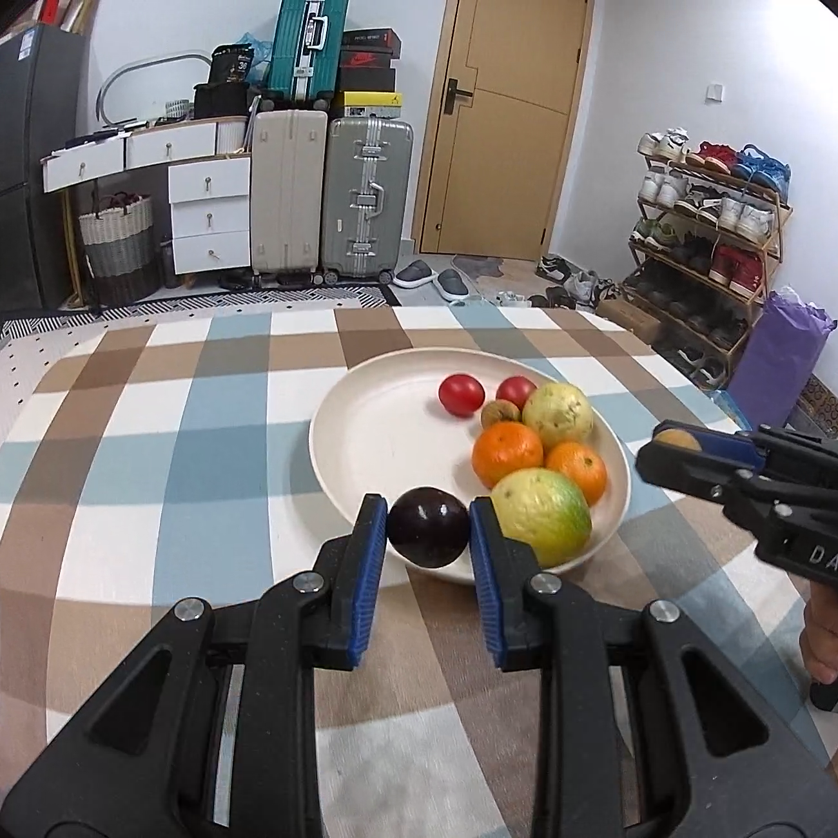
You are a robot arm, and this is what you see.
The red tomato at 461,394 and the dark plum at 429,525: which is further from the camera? My answer is the red tomato.
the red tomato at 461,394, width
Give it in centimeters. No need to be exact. That'd be about 3 centimeters.
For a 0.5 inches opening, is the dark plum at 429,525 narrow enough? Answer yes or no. No.
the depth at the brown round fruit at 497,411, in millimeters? The depth is 256 millimeters.
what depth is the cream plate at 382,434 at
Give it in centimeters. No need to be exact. 26 centimeters.
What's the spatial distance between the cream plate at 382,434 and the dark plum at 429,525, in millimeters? roughly 148 millimeters
